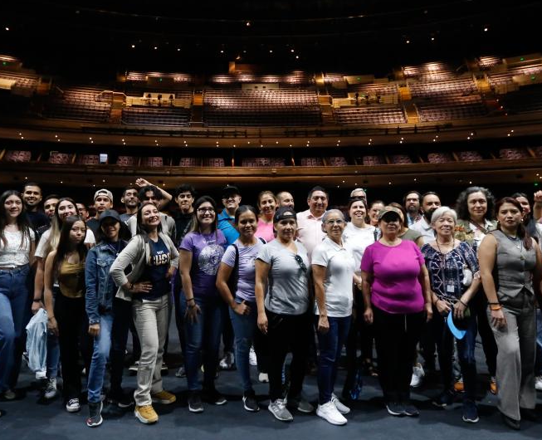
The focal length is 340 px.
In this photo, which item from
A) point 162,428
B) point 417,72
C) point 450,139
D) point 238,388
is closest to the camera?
point 162,428

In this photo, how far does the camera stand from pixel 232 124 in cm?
1448

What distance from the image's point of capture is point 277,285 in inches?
106

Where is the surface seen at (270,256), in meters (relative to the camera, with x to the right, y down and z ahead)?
(-0.02, 0.27, 2.67)

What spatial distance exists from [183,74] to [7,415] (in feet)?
56.2

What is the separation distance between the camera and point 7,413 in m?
2.66

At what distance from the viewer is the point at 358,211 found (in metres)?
3.45

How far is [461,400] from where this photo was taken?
10.2 ft

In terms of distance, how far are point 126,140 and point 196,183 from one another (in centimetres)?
360

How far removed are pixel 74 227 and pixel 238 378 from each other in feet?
7.09

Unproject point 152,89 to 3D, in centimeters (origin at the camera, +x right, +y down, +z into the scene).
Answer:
(-582, -639, 1577)

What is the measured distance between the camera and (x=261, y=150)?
15.2 meters

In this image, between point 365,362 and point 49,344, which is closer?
point 49,344

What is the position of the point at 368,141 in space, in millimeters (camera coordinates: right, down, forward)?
(4050, -3326, 14311)

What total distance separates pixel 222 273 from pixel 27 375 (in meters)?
2.50

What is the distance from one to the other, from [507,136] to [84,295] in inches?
647

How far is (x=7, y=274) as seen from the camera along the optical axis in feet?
9.41

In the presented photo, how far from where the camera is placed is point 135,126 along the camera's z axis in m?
13.6

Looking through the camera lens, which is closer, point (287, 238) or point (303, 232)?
point (287, 238)

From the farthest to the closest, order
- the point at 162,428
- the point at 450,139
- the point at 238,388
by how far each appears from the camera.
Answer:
1. the point at 450,139
2. the point at 238,388
3. the point at 162,428

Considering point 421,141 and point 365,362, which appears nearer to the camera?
point 365,362

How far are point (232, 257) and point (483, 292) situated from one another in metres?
2.15

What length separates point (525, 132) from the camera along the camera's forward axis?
1387 centimetres
